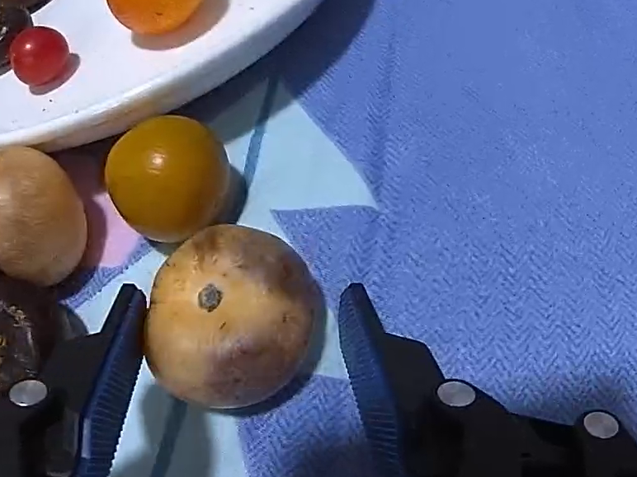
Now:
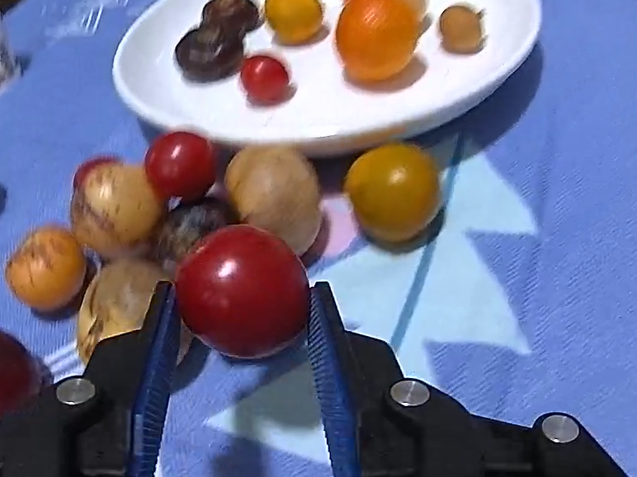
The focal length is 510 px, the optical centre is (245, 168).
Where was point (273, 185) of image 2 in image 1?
[1, 204]
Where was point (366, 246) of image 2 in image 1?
[150, 249]
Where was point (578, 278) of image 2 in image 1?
[434, 260]
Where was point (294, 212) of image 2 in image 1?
[27, 232]
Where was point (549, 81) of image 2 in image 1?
out of view
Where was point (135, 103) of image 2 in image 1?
out of view
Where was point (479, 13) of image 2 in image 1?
out of view
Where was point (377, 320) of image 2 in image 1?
hidden
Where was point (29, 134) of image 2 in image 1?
out of view
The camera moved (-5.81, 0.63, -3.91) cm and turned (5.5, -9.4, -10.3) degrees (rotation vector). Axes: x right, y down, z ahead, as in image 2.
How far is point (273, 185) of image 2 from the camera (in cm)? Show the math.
In image 1: (1, 204)
Lens distortion: too large to triangulate
Depth by eye ≈ 18.2 cm
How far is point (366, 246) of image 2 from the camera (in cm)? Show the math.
In image 1: (150, 249)
Lens distortion: small
Without the rotation = (150, 249) rotated by (-5.5, 9.4, 10.3) degrees = (216, 287)
Parallax in x = 216 - 366 = -150 px
Pixels from centre = 216 - 245 = -29 px
Depth = (focal length · move right - pixels from centre · move ahead) / parallax = (510 · (-5.81) - (-29) · (-3.91)) / (-150) = (-2963.1 - 113.39) / (-150) = -3076.49 / (-150) = 20.5 cm
